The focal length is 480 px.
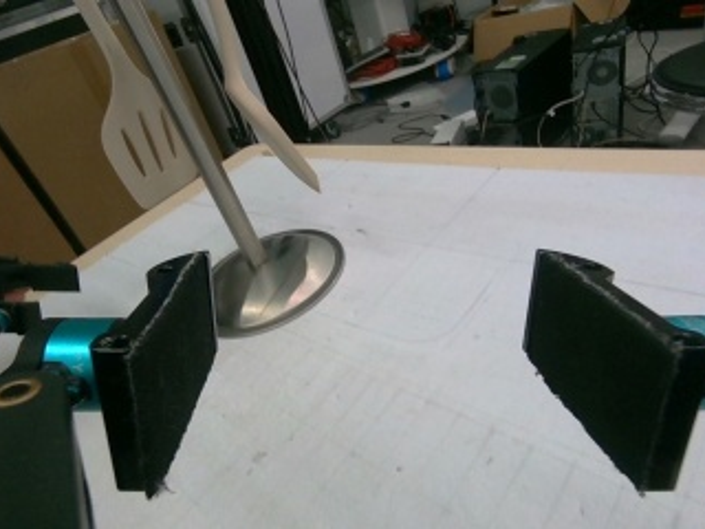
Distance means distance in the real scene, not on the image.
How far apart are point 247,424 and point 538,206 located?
27.7 cm

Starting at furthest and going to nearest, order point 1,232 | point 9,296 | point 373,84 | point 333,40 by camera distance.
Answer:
point 373,84 → point 333,40 → point 1,232 → point 9,296

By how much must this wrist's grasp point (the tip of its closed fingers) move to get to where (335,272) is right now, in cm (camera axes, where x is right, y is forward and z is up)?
(-1.6, 28.4, 0.0)

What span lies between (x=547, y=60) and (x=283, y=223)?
151.9 centimetres

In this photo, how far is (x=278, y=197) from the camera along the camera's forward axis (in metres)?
0.568

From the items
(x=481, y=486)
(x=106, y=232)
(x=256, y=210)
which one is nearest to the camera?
(x=481, y=486)

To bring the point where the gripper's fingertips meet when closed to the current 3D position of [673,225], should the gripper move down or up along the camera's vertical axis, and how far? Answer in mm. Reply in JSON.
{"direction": "up", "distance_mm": 32}

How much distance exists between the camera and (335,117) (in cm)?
279.2

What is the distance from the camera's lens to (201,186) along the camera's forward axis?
68.1cm

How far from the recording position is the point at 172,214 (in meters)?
0.622

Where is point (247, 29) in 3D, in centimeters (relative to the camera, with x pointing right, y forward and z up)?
(-31.7, 141.7, 70.7)

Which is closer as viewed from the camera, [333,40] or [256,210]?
[256,210]

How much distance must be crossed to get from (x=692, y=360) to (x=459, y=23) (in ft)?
11.429

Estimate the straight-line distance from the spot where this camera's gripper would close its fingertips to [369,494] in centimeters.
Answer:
16.5

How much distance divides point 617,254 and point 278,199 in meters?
0.359

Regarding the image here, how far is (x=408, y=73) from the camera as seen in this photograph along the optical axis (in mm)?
2786

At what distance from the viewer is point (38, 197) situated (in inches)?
69.35

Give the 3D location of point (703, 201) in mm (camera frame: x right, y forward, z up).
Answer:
(237, 338, 43)

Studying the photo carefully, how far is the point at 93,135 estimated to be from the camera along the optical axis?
180.0cm

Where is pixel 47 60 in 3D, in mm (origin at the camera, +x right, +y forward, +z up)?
(-1105, 1649, 738)

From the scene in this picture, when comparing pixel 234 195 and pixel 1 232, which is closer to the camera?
pixel 234 195

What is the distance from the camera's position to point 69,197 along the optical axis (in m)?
1.788

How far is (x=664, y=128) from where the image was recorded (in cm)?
160.2

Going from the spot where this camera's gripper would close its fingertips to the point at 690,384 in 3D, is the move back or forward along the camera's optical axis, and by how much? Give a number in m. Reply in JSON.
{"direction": "back", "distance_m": 0.045}

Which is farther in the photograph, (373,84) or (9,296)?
(373,84)

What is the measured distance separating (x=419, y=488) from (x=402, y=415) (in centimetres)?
4.4

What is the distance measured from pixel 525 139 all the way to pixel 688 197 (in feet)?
4.745
